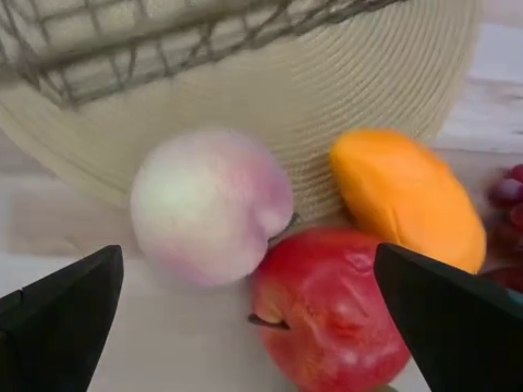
Query: Where is the orange mango left-right relative to the gripper fingers, and how far? Report lengths in millimeters. Number only. Use signs: + is left.
Result: -88
Query: Given the gripper's current pointing direction, how far ahead of the fingertips is the orange mango? Report lengths in millimeters. Number only.
Result: 74
Query: What vertical correction in the tool frame aligns the tool tip with the basket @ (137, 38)? Report lengths in millimeters. Number only. Count up as positive.
Result: 74
Query: If we only count the gripper's forward direction, how far is the basket from the fingertips? Report lengths in millimeters. Number only.
Result: 127
Query: left or right of the jaws: the basket
Result: left
